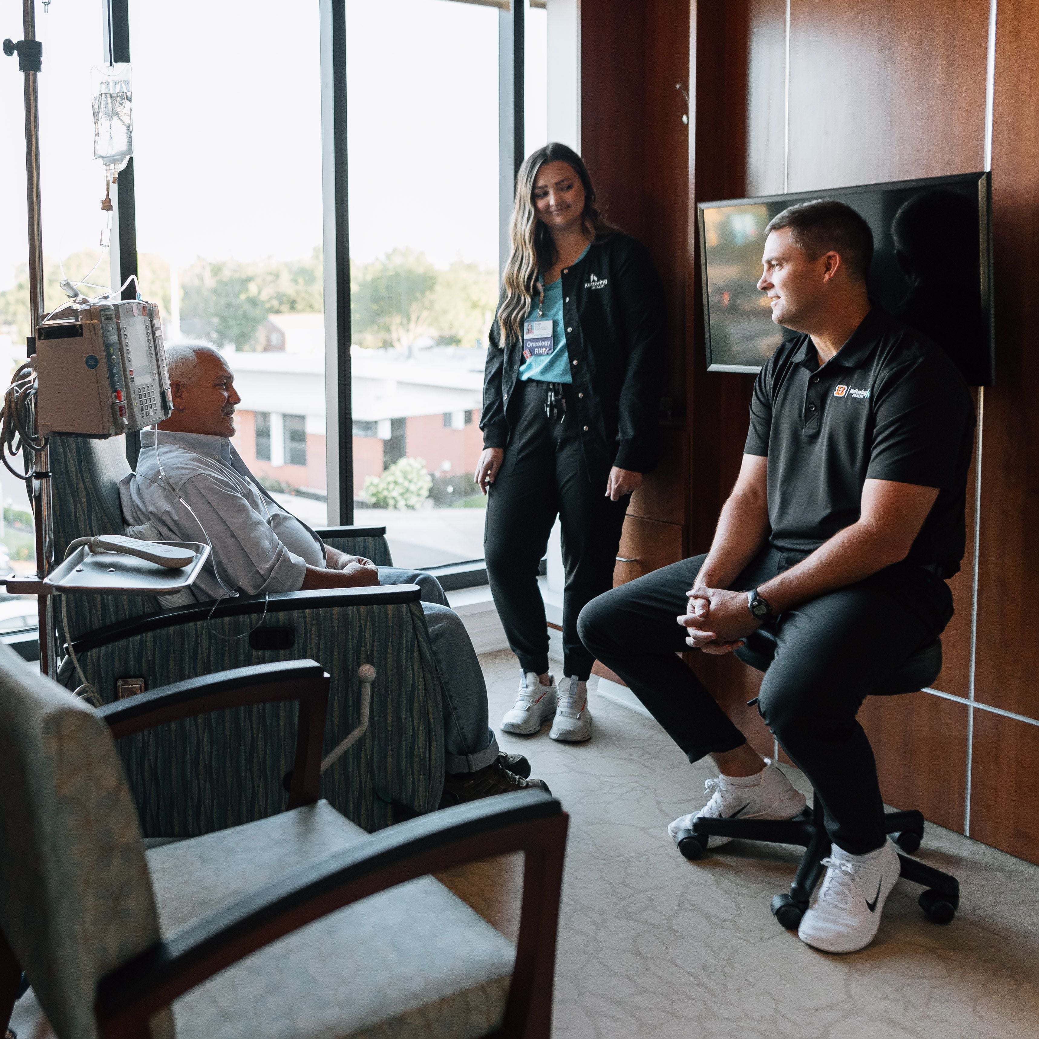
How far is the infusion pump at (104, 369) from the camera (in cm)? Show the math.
Opposite edges: (36, 369), (167, 369)
Actual size: about 21.9 cm
Size in pixels = 167 - 36 = 131 px
Focal length: about 1020 px
Depth = focal length * actual size / size in pixels = 1020 * 21.9 / 131 = 170.5 cm
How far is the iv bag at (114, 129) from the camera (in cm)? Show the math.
Opposite edges: (109, 65), (111, 182)
Actual size: about 22.3 cm
Size in pixels = sqrt((111 - 109)^2 + (182 - 65)^2) = 117 px
Depth = focal length * actual size / size in pixels = 1020 * 22.3 / 117 = 194.4 cm
